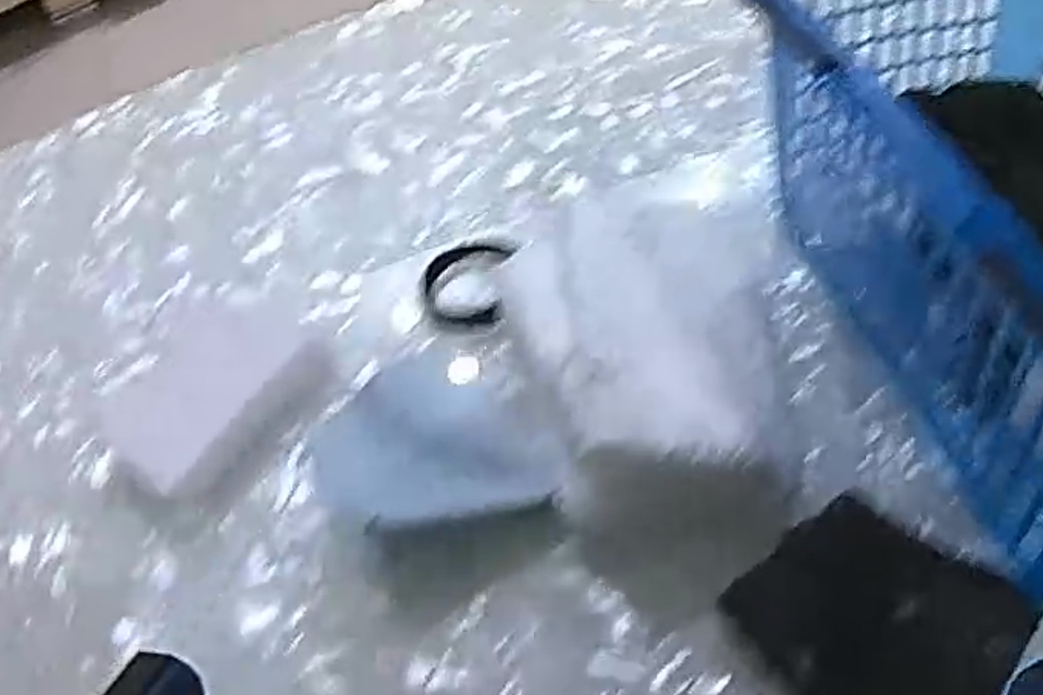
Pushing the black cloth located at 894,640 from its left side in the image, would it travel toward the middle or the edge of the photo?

the edge

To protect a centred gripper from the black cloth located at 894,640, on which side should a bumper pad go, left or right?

right

